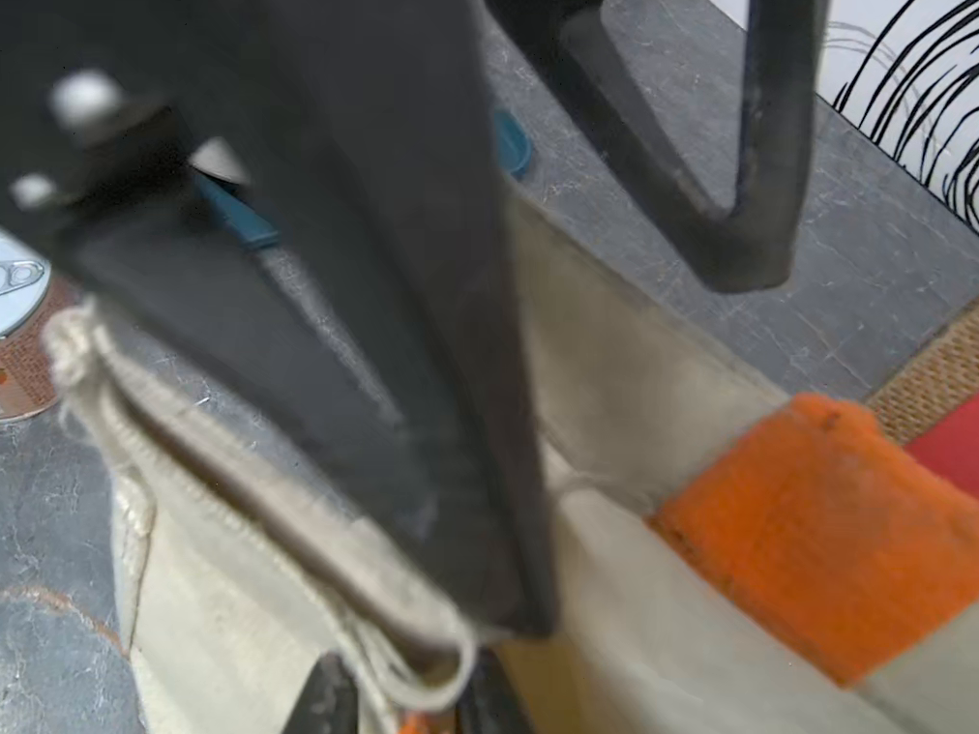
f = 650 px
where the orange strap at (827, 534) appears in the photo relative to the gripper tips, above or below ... above
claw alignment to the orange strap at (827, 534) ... right: 60 mm; up: 19 mm
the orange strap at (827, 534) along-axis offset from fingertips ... 9 mm
